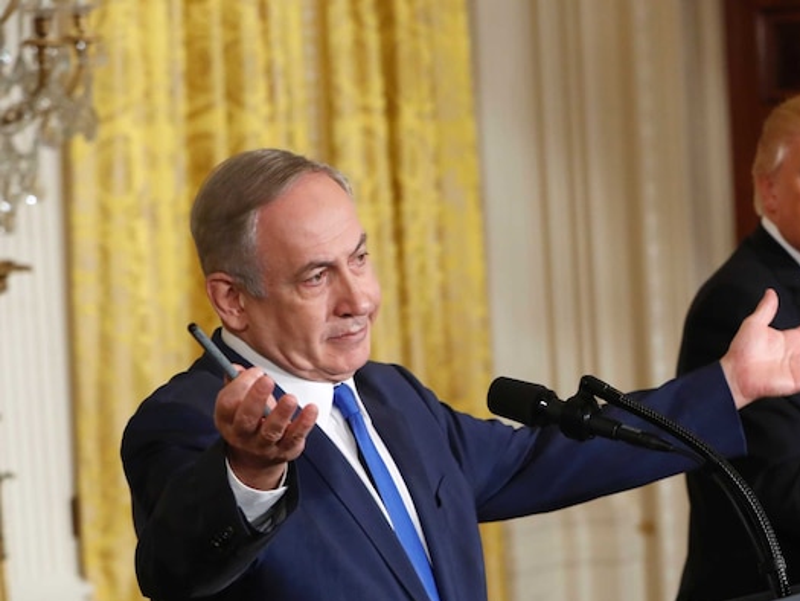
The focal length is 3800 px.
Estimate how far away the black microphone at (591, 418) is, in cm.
429.3
